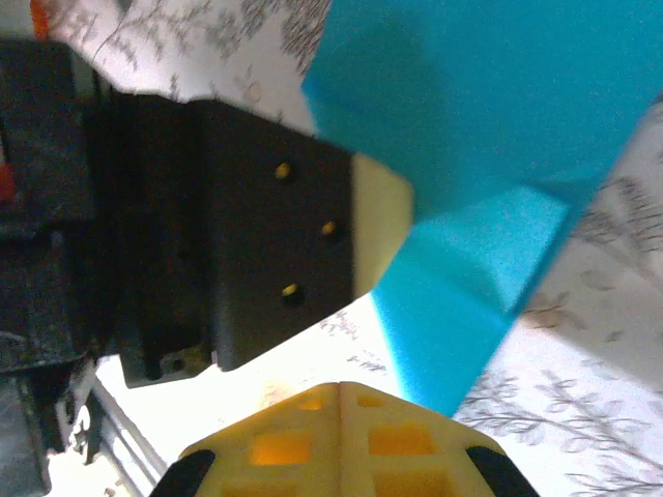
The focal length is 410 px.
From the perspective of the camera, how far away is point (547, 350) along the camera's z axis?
11.0cm

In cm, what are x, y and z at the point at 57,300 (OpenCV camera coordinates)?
(-3.8, 0.7, 5.5)

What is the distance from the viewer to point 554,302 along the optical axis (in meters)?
0.11

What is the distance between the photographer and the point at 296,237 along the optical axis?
0.09 metres

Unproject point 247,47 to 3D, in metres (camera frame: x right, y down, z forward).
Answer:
(-0.034, -0.079, 0.158)

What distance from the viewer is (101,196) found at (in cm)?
6.1

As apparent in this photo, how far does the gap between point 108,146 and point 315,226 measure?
43mm

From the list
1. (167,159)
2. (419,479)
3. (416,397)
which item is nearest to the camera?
(419,479)

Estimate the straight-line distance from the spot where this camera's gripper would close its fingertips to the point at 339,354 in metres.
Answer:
0.06

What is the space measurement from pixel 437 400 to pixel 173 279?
0.09 m

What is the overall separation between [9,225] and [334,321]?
115 mm

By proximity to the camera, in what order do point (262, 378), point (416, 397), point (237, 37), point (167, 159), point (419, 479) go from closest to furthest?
point (419, 479) < point (167, 159) < point (416, 397) < point (237, 37) < point (262, 378)

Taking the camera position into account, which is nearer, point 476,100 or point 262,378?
point 476,100

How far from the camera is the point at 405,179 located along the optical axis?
0.13 m

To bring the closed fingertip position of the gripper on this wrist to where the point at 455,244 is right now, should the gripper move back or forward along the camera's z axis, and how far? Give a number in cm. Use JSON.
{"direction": "forward", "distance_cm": 2.7}

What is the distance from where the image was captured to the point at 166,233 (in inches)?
3.32

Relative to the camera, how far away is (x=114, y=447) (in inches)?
12.36

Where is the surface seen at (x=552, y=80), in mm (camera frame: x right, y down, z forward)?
(54, -41, 98)

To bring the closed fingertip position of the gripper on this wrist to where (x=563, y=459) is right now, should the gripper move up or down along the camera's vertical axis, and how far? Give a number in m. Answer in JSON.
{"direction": "down", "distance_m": 0.024}

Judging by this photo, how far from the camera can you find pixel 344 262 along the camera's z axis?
9.7 centimetres

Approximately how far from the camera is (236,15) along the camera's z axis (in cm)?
15.9

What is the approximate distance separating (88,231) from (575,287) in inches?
4.32

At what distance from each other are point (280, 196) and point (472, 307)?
0.07m

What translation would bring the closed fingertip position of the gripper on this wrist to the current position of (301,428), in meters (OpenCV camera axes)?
(-0.007, -0.004, -0.023)

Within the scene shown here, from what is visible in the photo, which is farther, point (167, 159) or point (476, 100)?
point (476, 100)

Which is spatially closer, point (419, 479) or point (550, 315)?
point (419, 479)
